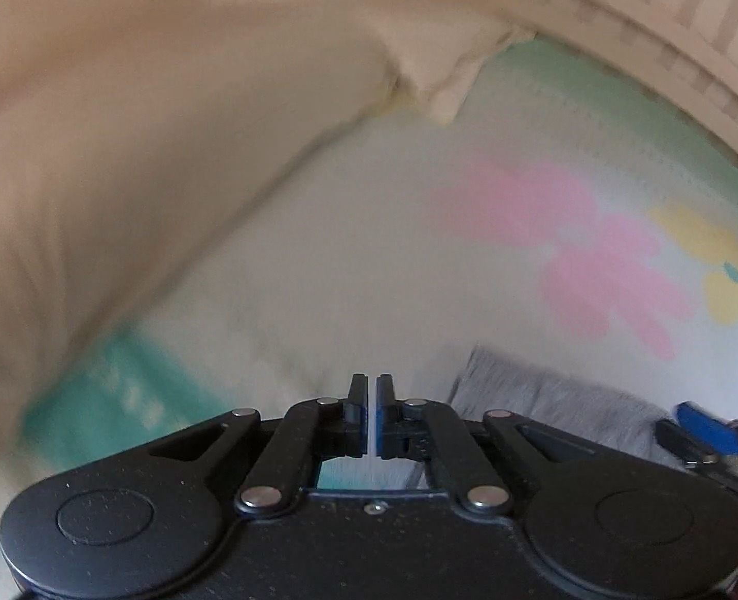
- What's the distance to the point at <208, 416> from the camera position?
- ~185 millimetres
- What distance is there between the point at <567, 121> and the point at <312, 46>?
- ~401 millimetres
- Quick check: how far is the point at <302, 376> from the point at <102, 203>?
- ~153 millimetres
